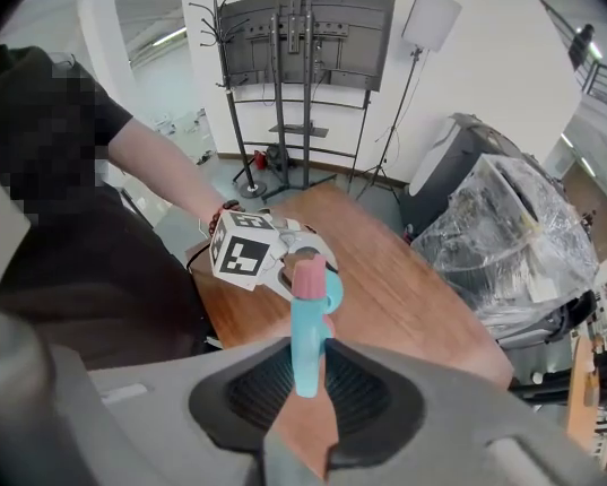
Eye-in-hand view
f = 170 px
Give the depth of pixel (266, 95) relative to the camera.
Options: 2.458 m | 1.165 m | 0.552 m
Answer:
1.165 m
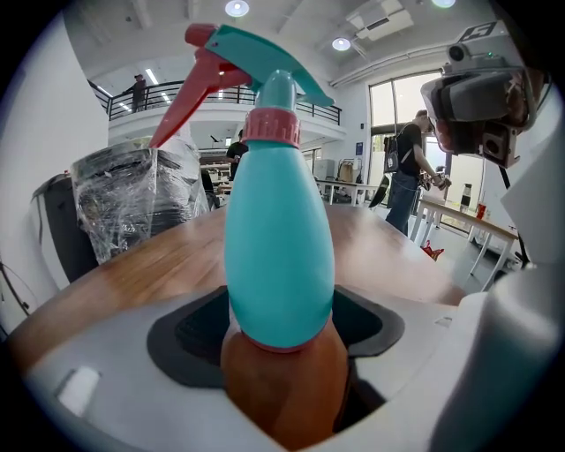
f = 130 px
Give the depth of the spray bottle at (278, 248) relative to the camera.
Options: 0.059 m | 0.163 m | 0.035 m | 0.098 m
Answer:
0.059 m
